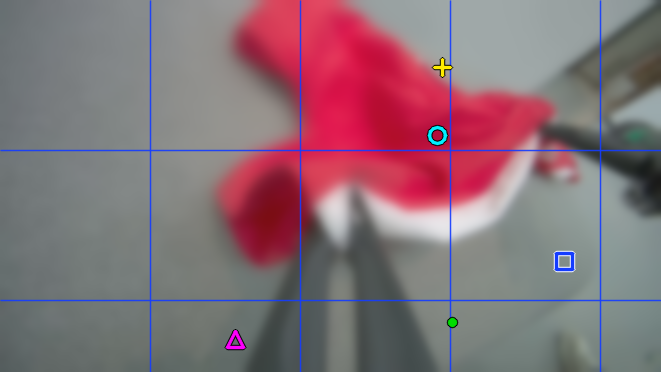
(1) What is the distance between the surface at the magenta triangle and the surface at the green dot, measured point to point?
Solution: 19.0cm.
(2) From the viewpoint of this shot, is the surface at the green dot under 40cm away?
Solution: Yes.
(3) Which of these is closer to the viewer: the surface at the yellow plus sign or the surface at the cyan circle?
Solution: The surface at the cyan circle.
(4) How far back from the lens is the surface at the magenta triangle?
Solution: 14.7cm.
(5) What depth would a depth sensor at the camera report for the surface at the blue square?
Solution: 36.4cm.
